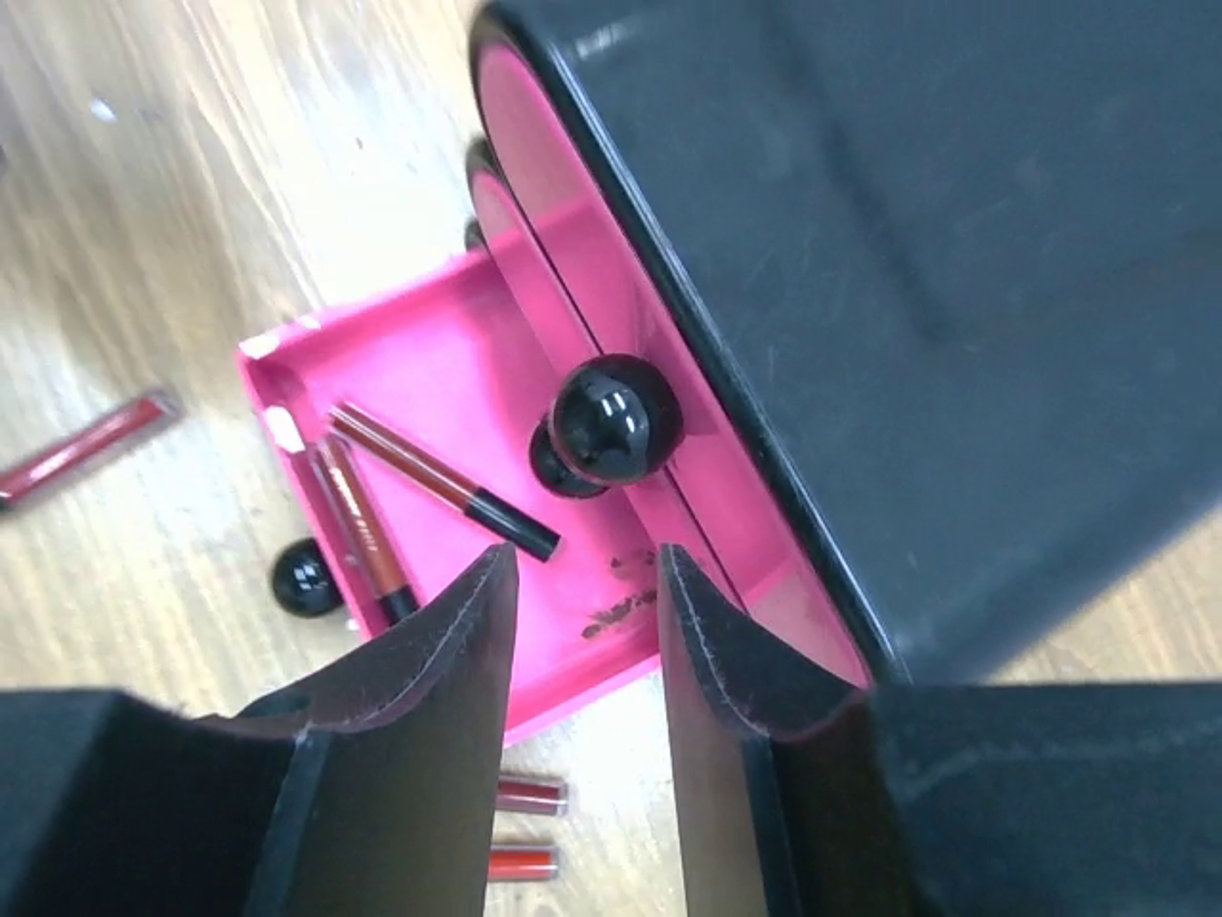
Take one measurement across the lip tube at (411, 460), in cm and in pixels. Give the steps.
Actual size ≈ 10.2 cm
Opposite edges: (331, 410), (552, 550)
Apparent size = √((552 − 331)² + (550 − 410)²) = 262 px
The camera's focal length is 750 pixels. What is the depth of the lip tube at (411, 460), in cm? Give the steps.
Depth = focal length × actual size / apparent size = 750 × 10.2 / 262 = 29.2 cm
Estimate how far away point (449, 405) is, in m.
0.31
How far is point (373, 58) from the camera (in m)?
0.33
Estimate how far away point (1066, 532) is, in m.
0.16
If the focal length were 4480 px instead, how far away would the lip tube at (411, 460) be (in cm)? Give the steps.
Depth = focal length × actual size / apparent size = 4480 × 10.2 / 262 = 174.4 cm
